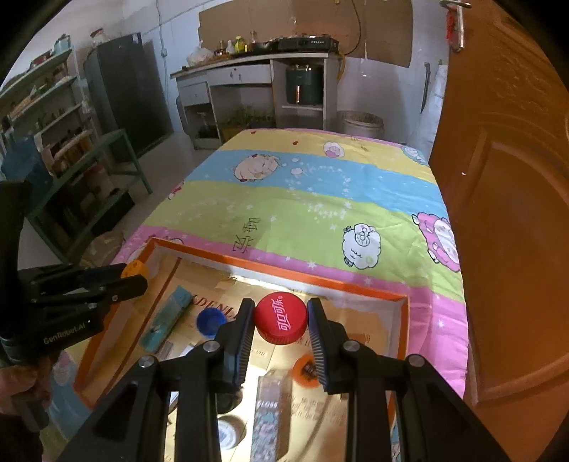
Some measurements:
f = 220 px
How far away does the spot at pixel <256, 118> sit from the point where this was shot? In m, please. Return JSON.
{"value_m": 1.396}
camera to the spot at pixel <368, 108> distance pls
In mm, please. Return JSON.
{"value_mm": 1339}
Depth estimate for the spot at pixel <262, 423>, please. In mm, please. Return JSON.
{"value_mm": 125}
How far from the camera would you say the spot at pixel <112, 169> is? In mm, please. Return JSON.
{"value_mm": 1404}
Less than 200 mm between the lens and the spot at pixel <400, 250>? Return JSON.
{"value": false}
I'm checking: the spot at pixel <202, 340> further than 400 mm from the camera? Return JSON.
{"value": false}
